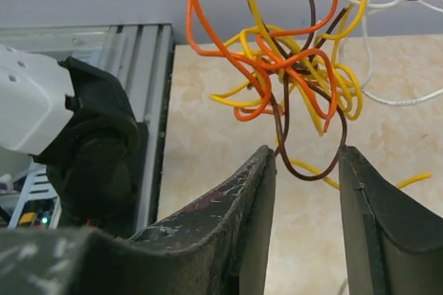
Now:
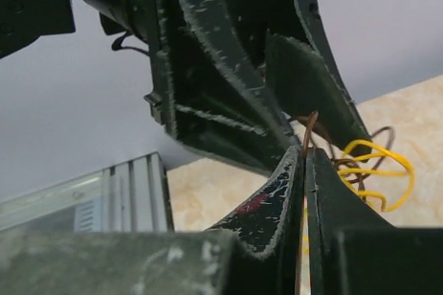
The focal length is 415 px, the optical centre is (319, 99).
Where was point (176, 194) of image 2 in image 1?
[180, 70]
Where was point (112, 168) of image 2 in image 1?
[120, 26]
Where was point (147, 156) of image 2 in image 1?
[160, 25]
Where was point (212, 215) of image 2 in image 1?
[213, 99]
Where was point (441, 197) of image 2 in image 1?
out of view
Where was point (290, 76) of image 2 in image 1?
moved
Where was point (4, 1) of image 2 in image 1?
moved
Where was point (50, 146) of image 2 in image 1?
out of view
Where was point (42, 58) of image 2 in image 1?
out of view
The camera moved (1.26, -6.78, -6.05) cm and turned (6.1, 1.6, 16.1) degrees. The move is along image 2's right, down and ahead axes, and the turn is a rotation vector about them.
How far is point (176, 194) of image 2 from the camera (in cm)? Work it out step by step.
Same point in image 1: (180, 70)
Lens distortion: small
With the camera's turn undone = (180, 70) rotated by (-6.1, -1.6, -16.1) degrees = (170, 155)
Parallax in y = 155 - 194 = -39 px
Pixels from centre = 155 - 99 = 56 px
Depth = (focal length * move down - pixels from centre * move ahead) / parallax = (415 * (-6.78) - 56 * (-6.05)) / (-39) = (-2813.7 - (-338.8)) / (-39) = -2474.9 / (-39) = 63.5 cm
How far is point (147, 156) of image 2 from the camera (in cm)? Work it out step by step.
Same point in image 1: (160, 25)
Lens distortion: small
With the camera's turn undone = (160, 25) rotated by (-6.1, -1.6, -16.1) degrees = (140, 117)
Parallax in y = 117 - 156 = -39 px
Pixels from centre = 117 - 99 = 18 px
Depth = (focal length * move down - pixels from centre * move ahead) / parallax = (415 * (-6.78) - 18 * (-6.05)) / (-39) = (-2813.7 - (-108.9)) / (-39) = -2704.8 / (-39) = 69.4 cm
